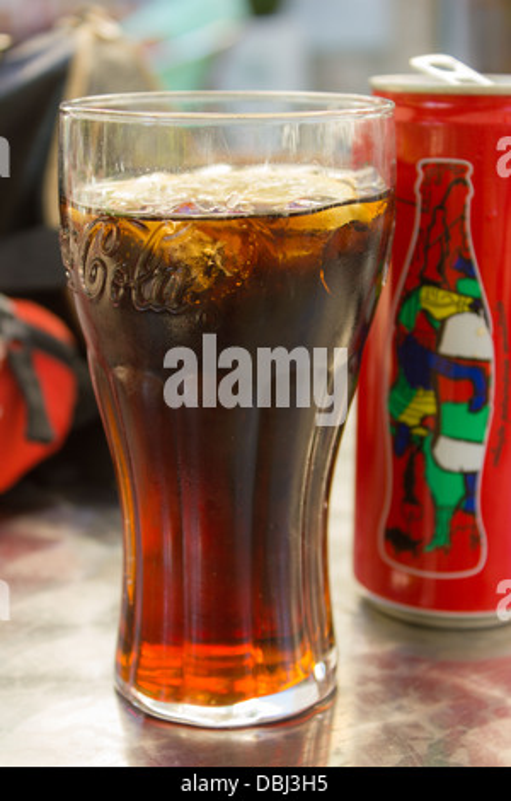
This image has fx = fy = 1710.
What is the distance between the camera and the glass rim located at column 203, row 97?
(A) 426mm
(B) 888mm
A
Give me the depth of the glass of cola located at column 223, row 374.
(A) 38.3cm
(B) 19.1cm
A
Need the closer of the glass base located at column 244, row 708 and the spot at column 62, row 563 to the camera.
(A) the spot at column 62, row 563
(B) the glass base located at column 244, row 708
B
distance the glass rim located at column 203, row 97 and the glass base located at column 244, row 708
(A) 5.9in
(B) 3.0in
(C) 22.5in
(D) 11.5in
A
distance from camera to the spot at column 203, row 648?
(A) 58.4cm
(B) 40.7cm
B
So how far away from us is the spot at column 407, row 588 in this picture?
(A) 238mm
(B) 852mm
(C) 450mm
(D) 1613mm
C
